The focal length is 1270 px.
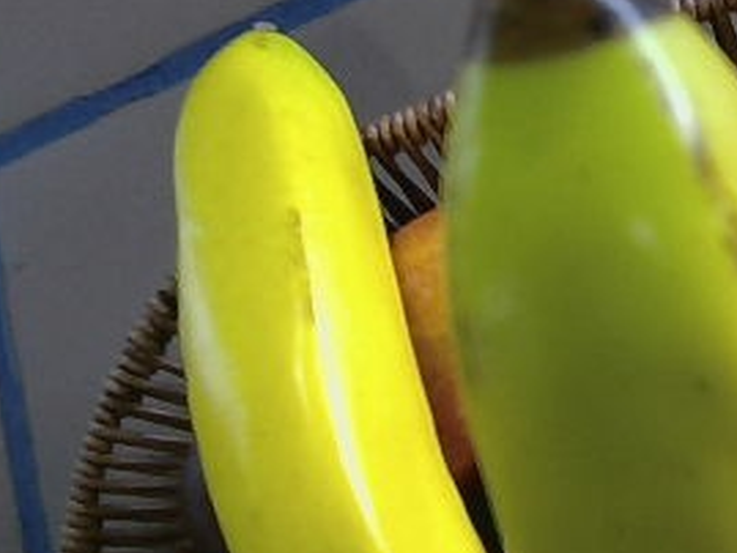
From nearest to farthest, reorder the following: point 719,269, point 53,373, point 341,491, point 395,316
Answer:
point 719,269
point 341,491
point 395,316
point 53,373

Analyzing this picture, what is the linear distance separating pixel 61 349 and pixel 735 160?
1.055 ft

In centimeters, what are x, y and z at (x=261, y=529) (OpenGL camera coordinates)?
(-1.7, -4.2, -21.6)

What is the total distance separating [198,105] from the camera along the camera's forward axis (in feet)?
0.89

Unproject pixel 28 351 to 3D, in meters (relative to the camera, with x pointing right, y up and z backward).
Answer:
(-0.100, -0.023, -0.398)

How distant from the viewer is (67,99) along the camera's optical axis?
1.327 feet

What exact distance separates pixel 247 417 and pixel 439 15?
0.16 m

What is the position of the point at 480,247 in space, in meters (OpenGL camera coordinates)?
(0.009, 0.002, -0.099)

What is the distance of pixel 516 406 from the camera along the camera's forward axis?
3.91 inches

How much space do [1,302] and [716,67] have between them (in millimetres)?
336

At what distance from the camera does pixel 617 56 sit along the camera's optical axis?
0.312 feet

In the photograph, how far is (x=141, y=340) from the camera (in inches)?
12.48

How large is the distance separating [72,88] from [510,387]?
1.074 ft

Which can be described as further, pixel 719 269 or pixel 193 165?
pixel 193 165

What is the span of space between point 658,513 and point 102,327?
30.6 centimetres

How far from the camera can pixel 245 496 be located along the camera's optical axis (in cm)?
21.9

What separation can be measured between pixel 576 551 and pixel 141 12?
12.72 inches

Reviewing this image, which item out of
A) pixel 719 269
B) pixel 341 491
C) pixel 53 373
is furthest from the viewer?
pixel 53 373

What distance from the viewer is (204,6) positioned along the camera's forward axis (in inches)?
15.13

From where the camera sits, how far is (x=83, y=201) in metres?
0.40

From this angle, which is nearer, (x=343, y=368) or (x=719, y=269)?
(x=719, y=269)

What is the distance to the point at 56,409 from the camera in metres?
0.39

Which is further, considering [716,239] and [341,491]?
[341,491]
